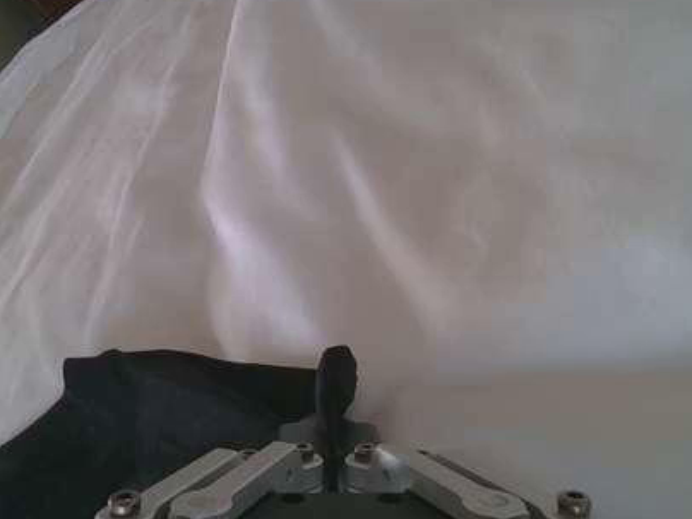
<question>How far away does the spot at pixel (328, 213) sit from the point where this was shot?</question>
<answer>11.5 in</answer>
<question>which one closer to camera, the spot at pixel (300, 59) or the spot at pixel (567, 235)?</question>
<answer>the spot at pixel (567, 235)</answer>
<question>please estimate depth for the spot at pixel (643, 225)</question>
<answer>8.0 in</answer>
